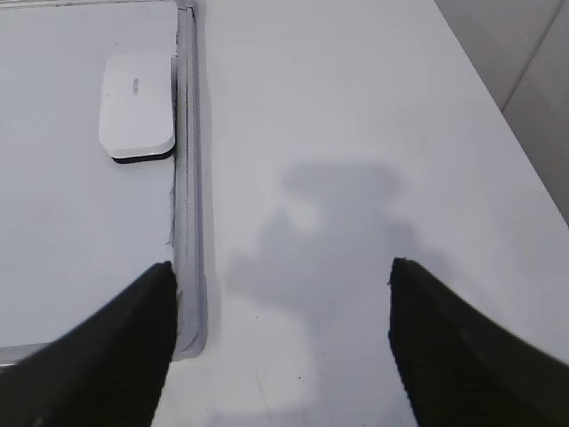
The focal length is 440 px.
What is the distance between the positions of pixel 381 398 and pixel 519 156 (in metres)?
0.258

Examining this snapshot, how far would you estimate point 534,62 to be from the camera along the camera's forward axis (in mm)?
774

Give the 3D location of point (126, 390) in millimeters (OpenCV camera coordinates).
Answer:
(-31, 38, 87)

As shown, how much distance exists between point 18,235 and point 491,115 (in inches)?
17.10

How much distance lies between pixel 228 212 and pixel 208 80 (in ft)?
0.554

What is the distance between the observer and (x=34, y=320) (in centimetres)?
30.1

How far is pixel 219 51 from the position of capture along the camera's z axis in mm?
485

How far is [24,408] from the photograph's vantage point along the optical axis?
60 millimetres

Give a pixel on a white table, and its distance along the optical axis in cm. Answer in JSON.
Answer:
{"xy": [356, 133], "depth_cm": 41.6}

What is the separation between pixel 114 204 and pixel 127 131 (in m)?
0.064

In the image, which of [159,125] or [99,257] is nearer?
[99,257]

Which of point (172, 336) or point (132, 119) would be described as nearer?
point (172, 336)

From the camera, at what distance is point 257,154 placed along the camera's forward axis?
15.68 inches

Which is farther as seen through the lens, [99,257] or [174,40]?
[174,40]

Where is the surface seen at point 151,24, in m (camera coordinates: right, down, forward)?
(-0.156, -0.199, 0.507)

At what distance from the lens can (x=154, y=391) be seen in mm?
103

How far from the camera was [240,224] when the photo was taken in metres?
0.354

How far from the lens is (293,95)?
0.446 metres
